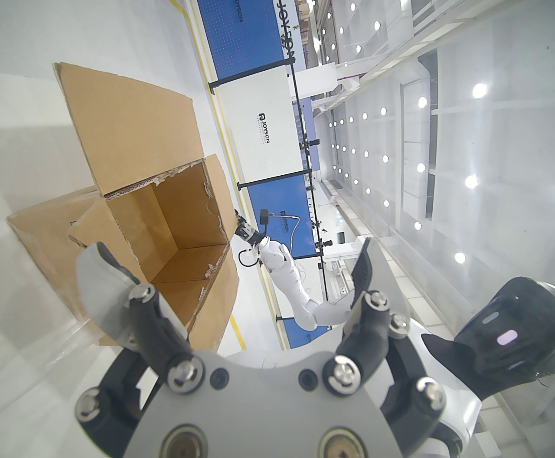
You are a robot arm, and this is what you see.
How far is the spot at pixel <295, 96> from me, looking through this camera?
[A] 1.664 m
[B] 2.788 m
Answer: B
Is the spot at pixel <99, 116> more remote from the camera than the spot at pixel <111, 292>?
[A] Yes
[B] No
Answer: A
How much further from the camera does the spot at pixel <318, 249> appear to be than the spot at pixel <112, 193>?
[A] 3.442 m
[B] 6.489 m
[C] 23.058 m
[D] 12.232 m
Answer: A
